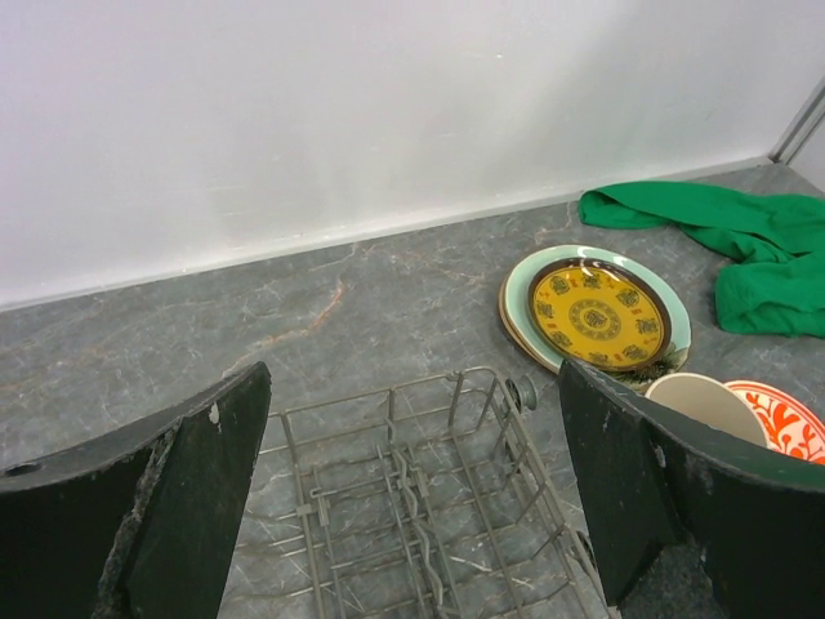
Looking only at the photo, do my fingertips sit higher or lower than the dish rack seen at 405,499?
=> higher
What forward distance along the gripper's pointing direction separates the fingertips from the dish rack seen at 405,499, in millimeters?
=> roughly 67 mm
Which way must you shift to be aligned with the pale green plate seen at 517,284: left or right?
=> right
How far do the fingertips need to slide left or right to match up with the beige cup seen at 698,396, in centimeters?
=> right: 21.5 cm
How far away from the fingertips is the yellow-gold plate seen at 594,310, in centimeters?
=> roughly 44.0 cm
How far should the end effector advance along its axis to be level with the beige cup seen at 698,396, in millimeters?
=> roughly 113 mm
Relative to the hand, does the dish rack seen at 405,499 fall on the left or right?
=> left
